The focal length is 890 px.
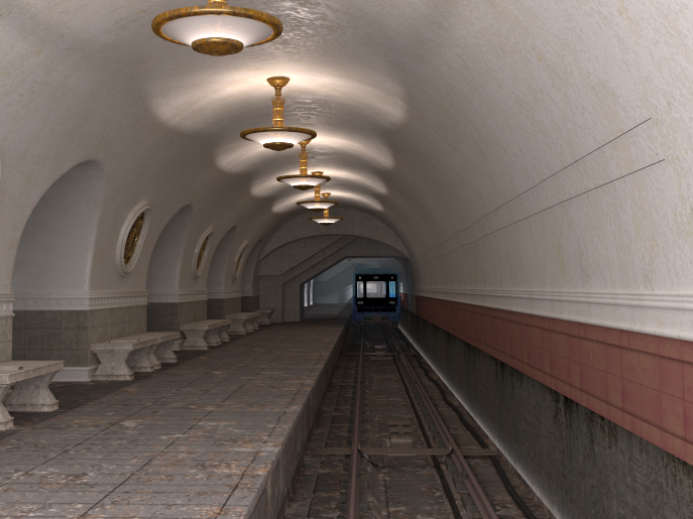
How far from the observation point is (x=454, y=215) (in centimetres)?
1471

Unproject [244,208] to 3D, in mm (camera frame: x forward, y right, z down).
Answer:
(22085, -2531, -1279)

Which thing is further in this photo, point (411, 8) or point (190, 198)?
point (190, 198)

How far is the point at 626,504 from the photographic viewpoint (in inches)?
261

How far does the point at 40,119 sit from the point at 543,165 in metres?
4.88

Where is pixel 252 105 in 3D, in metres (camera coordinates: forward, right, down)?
(13.04, -1.38, -2.27)

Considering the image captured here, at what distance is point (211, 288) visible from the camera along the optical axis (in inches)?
956

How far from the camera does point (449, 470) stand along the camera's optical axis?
37.0ft

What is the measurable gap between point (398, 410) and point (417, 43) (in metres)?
10.6

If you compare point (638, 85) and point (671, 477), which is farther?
point (671, 477)

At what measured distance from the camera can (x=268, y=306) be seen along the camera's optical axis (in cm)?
3243

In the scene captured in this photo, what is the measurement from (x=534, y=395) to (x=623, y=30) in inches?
240

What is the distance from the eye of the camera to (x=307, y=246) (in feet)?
104

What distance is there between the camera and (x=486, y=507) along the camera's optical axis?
28.3 ft

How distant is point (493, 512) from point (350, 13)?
482 cm

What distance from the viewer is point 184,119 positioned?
12.3m

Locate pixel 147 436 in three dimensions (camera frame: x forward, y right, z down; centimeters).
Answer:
(767, -170, 152)

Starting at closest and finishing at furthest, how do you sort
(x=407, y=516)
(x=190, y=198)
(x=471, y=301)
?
(x=407, y=516) < (x=471, y=301) < (x=190, y=198)

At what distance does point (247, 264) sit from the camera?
3017 centimetres

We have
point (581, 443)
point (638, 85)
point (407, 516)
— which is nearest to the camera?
point (638, 85)

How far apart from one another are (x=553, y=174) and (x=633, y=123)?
2111 millimetres

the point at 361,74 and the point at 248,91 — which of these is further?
the point at 248,91

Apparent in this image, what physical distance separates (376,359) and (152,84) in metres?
20.5
